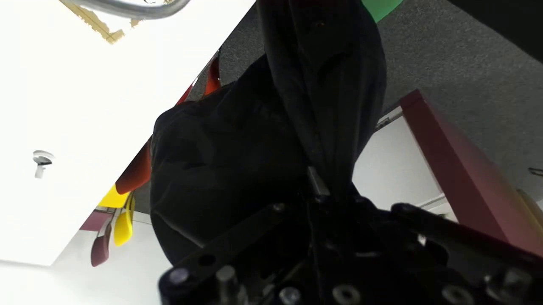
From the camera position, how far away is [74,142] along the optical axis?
1366mm

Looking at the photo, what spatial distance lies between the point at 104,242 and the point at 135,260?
57.8 centimetres

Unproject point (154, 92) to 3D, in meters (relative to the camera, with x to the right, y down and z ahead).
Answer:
(-0.452, -0.240, 1.167)

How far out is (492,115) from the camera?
2.495 m

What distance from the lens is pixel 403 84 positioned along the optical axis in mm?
2166

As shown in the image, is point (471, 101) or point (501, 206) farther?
point (471, 101)

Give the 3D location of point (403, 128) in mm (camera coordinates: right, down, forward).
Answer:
(1019, -174, 2175)

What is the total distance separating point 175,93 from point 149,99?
115 millimetres

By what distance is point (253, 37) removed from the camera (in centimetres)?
179.1

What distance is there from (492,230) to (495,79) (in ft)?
4.213

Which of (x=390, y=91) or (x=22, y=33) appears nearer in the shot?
(x=22, y=33)

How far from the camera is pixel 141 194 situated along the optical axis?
123.08 inches

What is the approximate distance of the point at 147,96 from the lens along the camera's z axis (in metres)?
1.181

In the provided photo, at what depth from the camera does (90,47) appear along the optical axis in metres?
0.998

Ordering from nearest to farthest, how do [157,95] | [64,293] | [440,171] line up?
[157,95] < [440,171] < [64,293]

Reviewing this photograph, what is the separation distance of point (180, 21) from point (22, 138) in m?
0.983

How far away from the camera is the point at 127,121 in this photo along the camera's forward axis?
1289 mm

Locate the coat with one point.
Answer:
[238,139]
